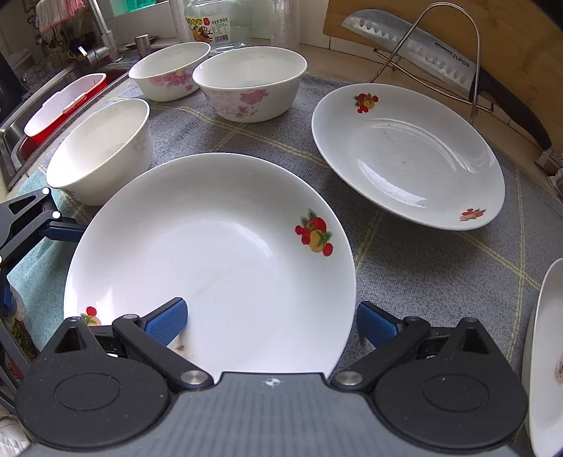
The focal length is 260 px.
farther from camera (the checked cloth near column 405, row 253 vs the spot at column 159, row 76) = spot at column 159, row 76
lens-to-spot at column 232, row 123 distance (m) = 0.246
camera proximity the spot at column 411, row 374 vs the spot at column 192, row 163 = spot at column 411, row 374
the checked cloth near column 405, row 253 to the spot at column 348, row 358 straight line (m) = 0.082
